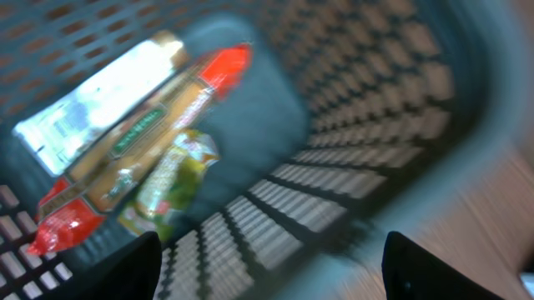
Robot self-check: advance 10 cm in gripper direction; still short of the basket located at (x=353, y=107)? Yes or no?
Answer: yes
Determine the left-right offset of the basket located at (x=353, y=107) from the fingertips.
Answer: right 9.6 cm
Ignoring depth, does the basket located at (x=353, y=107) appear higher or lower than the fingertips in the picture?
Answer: higher
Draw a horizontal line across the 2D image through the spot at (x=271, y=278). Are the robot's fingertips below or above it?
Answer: above
